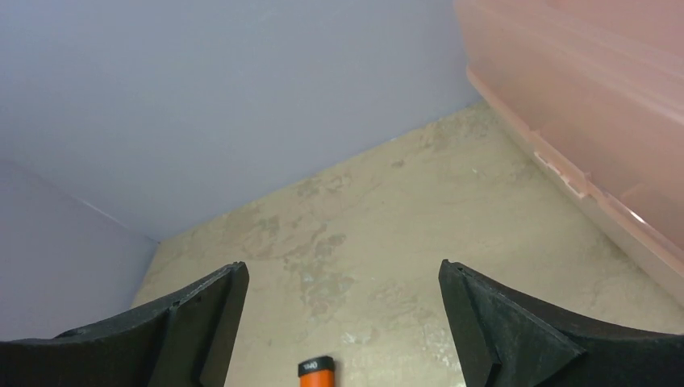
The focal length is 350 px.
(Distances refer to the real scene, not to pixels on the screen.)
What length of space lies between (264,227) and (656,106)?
0.626 m

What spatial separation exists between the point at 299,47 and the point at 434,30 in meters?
0.199

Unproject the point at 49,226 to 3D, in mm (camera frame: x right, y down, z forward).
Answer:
(-658, 64, 762)

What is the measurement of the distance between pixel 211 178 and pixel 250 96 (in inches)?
9.58

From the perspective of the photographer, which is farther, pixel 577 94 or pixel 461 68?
pixel 461 68

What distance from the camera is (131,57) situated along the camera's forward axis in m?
0.554

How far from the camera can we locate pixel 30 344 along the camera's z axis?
1.85 inches

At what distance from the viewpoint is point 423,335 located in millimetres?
399

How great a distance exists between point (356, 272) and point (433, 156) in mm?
217

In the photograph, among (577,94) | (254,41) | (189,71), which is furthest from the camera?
(189,71)

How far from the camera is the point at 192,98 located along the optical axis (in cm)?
60.7

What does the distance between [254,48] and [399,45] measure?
0.723ft

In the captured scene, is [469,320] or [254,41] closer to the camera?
[469,320]

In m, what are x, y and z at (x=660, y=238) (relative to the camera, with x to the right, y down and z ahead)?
(0.206, 0.027, 0.228)

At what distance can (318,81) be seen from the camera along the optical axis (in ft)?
1.865

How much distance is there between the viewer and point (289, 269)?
58.9 cm

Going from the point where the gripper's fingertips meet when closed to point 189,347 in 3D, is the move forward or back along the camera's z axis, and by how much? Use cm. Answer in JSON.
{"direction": "back", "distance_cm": 5.3}

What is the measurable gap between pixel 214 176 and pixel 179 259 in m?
0.233

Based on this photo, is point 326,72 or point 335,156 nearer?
point 326,72

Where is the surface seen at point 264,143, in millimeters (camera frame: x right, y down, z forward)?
(-161, -102, 674)

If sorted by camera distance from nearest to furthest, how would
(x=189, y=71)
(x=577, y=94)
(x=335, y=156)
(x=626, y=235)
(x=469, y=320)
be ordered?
(x=469, y=320)
(x=577, y=94)
(x=626, y=235)
(x=189, y=71)
(x=335, y=156)

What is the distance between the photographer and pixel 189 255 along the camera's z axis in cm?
80.6

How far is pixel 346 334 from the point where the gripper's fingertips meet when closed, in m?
0.341

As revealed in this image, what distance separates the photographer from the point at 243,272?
0.461 ft

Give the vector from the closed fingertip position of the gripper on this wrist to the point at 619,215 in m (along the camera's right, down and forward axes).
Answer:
(0.203, -0.022, 0.109)

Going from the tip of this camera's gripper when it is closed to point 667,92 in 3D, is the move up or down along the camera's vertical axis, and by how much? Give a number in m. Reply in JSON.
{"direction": "up", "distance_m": 0.090}

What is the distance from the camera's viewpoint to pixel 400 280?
0.458 metres
